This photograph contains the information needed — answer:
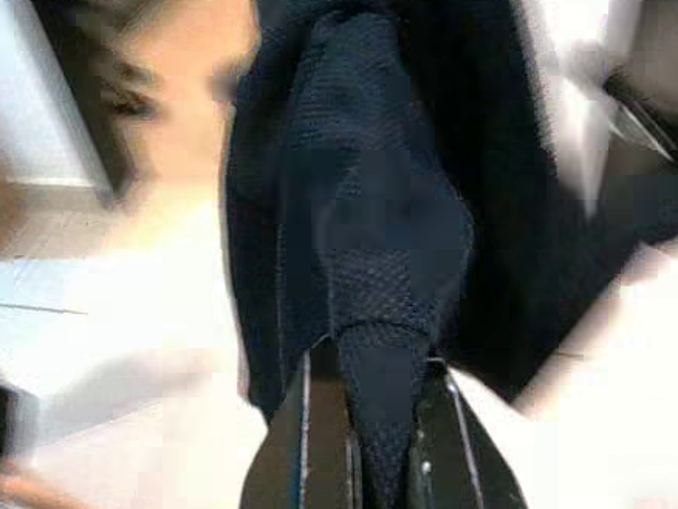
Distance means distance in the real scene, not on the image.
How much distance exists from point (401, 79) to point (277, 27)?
0.032 metres

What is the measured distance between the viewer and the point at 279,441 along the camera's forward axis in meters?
0.073

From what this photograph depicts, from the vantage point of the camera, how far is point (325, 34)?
0.419ft

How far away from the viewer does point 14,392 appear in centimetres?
66.8

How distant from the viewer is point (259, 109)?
5.49 inches

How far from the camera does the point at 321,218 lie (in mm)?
104

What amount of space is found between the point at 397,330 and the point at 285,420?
0.019 metres

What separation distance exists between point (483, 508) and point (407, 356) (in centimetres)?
2.1

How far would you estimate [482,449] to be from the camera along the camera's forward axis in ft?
0.239

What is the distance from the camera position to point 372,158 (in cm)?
10.8

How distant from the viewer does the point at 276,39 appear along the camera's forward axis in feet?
0.443

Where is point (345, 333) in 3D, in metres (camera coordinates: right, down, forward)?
(0.001, 0.010, 0.082)

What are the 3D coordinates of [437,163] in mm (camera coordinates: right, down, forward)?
(18, -17, 118)

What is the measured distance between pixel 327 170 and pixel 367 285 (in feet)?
0.101

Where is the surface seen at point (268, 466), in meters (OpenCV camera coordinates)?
(-0.008, 0.025, 0.071)

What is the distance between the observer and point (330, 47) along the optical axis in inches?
4.94

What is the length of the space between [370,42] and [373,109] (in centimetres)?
1.7

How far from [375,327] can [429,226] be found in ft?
0.085
